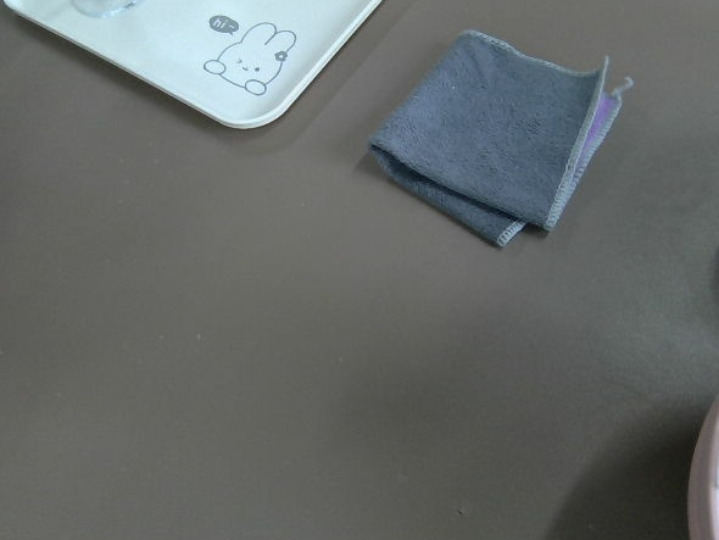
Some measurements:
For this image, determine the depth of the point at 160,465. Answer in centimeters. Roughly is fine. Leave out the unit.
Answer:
31
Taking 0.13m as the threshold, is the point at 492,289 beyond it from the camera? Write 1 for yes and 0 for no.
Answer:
1
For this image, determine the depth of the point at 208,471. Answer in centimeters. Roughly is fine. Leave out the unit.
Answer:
31
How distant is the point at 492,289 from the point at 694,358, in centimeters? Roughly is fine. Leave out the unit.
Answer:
11
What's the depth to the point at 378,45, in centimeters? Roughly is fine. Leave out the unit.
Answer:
42
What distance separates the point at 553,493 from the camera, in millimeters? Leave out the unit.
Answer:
280
